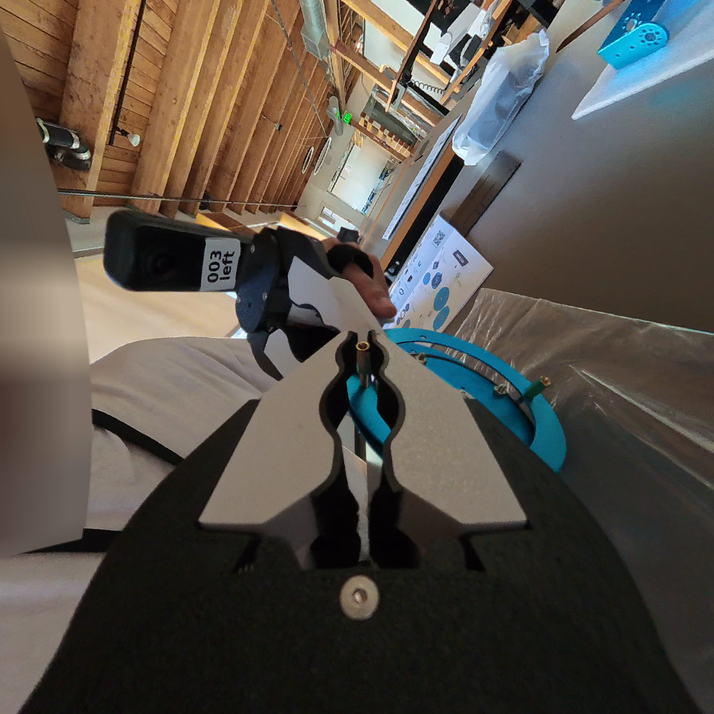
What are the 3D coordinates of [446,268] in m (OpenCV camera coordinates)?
(0.132, -0.129, 0.483)

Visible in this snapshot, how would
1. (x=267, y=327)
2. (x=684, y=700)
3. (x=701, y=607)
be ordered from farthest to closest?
(x=267, y=327)
(x=701, y=607)
(x=684, y=700)

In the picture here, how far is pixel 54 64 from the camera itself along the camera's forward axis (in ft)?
8.87

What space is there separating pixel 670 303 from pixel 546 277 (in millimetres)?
109

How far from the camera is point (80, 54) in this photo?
2775mm

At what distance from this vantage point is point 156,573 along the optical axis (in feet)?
0.18

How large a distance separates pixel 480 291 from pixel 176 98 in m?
4.95

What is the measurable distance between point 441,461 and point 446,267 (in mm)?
450

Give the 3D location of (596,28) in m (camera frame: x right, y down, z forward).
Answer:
(0.293, -0.400, 0.409)

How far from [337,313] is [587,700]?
0.529ft

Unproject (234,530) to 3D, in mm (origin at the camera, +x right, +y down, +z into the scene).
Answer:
(-23, 33, 62)

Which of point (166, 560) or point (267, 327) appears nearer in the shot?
point (166, 560)

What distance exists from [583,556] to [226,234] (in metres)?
0.26

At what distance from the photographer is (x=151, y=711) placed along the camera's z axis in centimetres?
3.9

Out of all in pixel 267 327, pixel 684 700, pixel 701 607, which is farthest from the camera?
pixel 267 327

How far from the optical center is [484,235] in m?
0.42

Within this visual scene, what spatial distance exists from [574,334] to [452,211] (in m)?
0.49

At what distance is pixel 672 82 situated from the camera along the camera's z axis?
23.7cm

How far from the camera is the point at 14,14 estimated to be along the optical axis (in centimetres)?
231.1

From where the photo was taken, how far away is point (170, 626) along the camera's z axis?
0.151ft

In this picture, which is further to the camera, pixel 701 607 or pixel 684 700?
pixel 701 607

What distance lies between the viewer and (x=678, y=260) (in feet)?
0.54

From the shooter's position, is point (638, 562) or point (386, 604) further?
point (638, 562)
